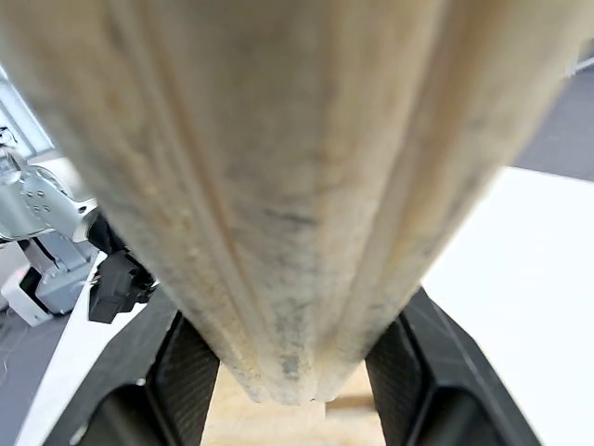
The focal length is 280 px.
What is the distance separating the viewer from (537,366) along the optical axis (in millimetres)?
201

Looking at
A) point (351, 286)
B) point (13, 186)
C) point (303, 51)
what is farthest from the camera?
point (13, 186)

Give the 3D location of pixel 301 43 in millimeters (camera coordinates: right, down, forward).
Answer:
(1, -21, 30)

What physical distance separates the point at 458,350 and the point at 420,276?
0.66 inches

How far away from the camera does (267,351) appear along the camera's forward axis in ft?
0.231

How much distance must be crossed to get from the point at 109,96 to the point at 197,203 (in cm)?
1.7

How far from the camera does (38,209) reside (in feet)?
0.818

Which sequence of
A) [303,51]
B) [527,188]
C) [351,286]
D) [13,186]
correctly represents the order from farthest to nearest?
[527,188]
[13,186]
[351,286]
[303,51]

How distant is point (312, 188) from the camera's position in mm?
41

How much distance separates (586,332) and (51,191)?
44.3 centimetres

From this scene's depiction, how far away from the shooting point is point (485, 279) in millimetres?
274

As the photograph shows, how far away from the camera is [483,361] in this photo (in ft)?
0.181

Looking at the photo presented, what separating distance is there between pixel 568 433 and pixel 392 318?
0.665 feet

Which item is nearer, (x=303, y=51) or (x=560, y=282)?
(x=303, y=51)

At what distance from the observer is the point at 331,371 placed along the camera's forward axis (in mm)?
79

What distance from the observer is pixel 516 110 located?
36 mm

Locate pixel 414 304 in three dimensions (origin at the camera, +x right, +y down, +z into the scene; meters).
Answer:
(0.027, 0.014, 0.064)

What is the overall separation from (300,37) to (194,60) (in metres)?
0.012

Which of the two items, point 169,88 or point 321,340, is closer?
point 169,88

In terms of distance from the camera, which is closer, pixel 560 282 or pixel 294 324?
pixel 294 324

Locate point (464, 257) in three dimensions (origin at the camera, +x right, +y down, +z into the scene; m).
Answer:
(0.184, 0.018, 0.305)

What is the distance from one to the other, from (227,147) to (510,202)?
425 mm

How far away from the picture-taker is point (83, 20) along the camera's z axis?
30 millimetres
